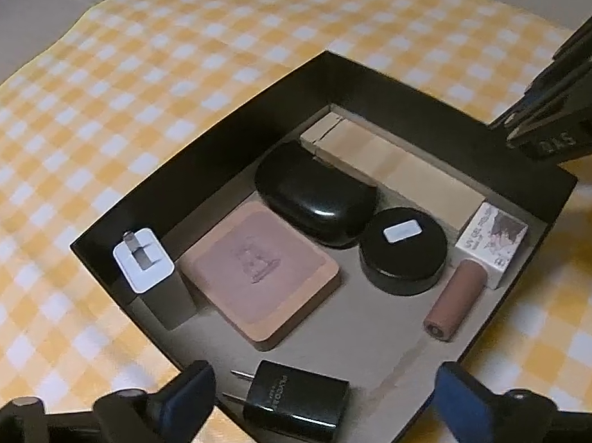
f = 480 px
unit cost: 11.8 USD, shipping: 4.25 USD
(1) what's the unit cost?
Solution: 11.8 USD
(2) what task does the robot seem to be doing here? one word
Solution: Sorting
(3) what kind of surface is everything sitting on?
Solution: It's a yellow and white checked cloth.
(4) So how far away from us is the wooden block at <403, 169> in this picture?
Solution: 29.3 centimeters
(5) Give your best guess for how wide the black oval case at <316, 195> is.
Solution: 4.4 centimeters
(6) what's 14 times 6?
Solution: 14 times 6 is 84.
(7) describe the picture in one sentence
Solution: A black tray on a checked cloth holds a plug adapter, a round black container, a glossy black case, a brown cylinder and a few other small items, with dark gripper parts at the edges.
